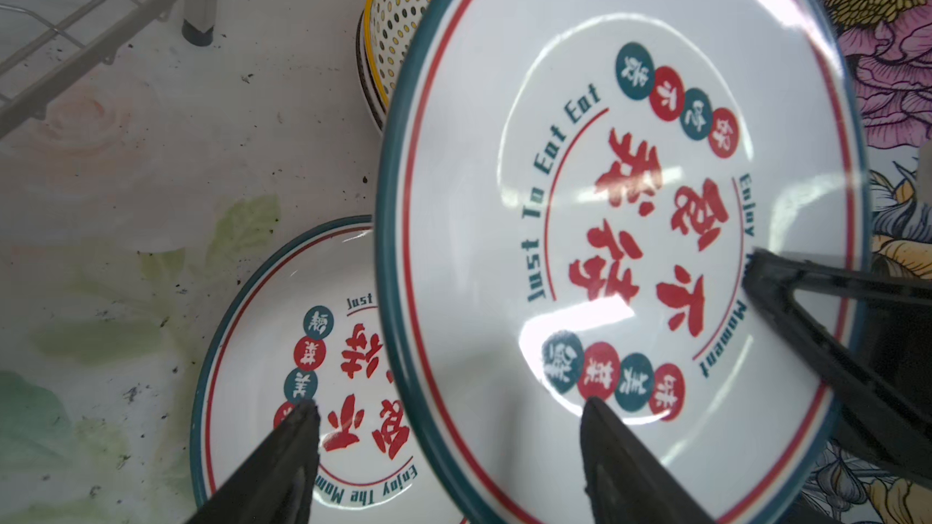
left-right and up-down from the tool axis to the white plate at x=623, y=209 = right by 2.3 in, up by 1.3 in
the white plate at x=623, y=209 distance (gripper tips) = 3.3 in
